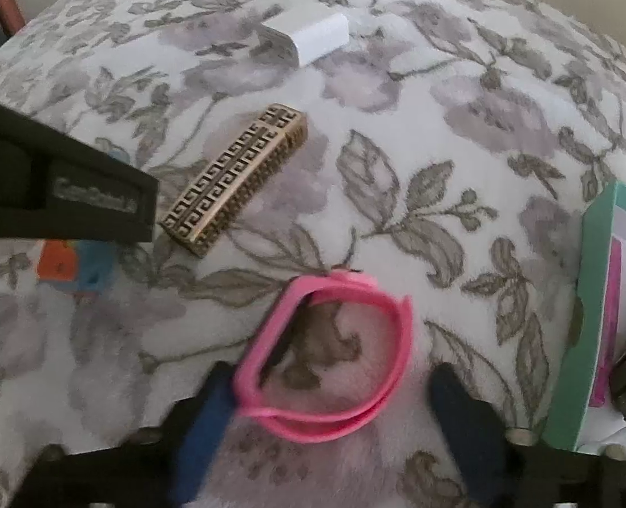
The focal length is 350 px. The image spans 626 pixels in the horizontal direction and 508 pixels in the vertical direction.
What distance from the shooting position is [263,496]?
10.3 centimetres

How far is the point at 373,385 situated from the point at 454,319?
1.60 inches

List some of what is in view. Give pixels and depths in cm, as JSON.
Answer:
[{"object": "pink wristwatch", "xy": [323, 361], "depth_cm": 12.3}, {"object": "teal-rimmed tray", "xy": [592, 317], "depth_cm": 9.8}]

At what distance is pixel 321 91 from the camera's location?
185 millimetres

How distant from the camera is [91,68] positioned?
216mm

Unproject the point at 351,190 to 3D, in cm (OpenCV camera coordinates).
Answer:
(1.7, -2.8, 15.4)

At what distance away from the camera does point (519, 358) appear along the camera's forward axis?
117mm

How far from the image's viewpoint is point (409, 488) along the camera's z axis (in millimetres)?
101

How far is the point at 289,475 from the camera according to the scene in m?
0.106

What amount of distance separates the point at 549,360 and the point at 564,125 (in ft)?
0.472

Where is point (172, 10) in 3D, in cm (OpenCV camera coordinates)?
(-14.1, -24.3, 26.7)

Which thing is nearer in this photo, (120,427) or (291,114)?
(120,427)

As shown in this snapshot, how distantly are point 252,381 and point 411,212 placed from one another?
95mm

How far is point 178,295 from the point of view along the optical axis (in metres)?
0.138

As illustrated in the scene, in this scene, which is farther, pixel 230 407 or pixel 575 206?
pixel 575 206

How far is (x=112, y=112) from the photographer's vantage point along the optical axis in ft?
0.646

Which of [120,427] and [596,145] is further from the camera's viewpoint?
[596,145]

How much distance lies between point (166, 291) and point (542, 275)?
6.43 inches
